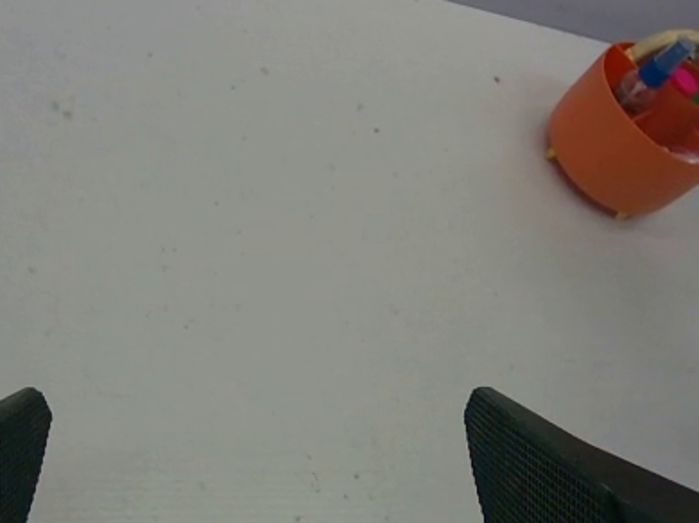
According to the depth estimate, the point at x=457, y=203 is 61.8 centimeters from the camera.
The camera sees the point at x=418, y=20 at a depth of 74.3 centimeters.
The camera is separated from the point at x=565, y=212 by 67.7 centimeters.
